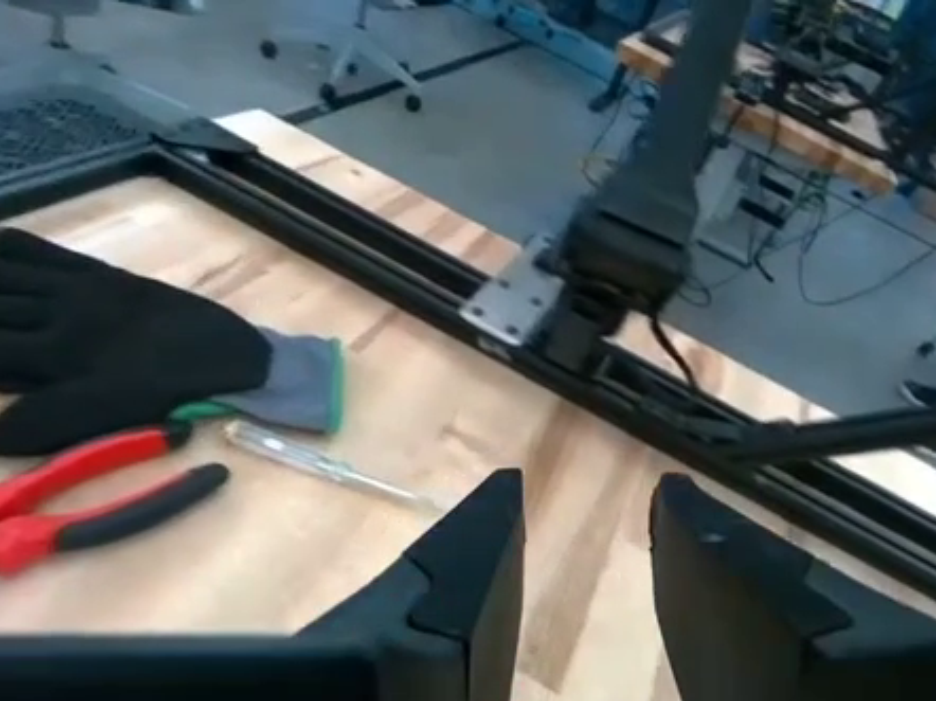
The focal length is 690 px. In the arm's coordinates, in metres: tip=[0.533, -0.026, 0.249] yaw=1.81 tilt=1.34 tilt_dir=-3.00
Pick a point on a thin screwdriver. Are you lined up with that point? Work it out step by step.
Thin screwdriver: at (331, 464)
Going straight down, the gripper lands: below the picture
Offset right in the picture ≈ -0.053 m
Offset up in the picture ≈ 0.223 m
Picture right, in the arm's axes = (cos(yaw), sin(yaw)) = (cos(1.81), sin(1.81)) = (-0.237, 0.972)
Picture up, in the arm's axes = (-sin(yaw), cos(yaw)) = (-0.972, -0.237)
Move = offset right × picture right + offset up × picture up = -0.053 × (-0.237, 0.972) + 0.223 × (-0.972, -0.237) = (-0.204, -0.104) m
Goal = tip + move = (0.533, -0.026) + (-0.204, -0.104) = (0.329, -0.130) m
Length of the move = √((-0.204)² + (-0.104)²) = 0.229 m
Lined up (within 0.02 m)? 0.229 ≥ 0.02, so no
